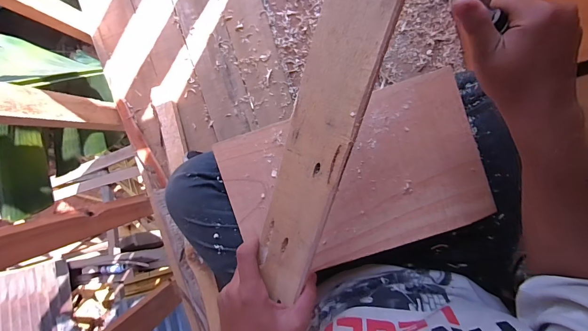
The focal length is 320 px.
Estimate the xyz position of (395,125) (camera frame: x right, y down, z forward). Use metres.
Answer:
(0.133, -0.052, 0.411)

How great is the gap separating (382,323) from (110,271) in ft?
5.719

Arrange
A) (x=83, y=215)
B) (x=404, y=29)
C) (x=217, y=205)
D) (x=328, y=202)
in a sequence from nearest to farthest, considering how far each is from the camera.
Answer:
(x=328, y=202) → (x=217, y=205) → (x=83, y=215) → (x=404, y=29)

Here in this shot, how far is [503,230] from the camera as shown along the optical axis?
1.437ft

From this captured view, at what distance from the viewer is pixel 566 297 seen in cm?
27.9

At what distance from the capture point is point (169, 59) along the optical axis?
2.168 ft

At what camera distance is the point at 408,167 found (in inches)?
16.22

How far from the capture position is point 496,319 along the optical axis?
31.1 centimetres

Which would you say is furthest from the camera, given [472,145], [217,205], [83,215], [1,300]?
[1,300]

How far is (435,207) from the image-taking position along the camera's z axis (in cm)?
40.7

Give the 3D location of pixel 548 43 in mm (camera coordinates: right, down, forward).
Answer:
(193, -93, 239)

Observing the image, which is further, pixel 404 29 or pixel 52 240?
pixel 404 29

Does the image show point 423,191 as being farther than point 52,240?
No

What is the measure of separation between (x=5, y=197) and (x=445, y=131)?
0.937 metres

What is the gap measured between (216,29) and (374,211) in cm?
49.3

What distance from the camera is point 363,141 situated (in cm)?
41.0

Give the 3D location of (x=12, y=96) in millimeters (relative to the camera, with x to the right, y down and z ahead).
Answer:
(-409, -101, 458)

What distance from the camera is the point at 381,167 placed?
41.3cm

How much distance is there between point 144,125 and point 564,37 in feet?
2.248

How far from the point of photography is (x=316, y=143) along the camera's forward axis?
0.916 ft

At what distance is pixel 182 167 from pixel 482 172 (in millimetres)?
412

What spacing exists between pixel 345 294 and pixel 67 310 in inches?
75.71

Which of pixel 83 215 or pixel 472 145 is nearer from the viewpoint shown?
pixel 472 145
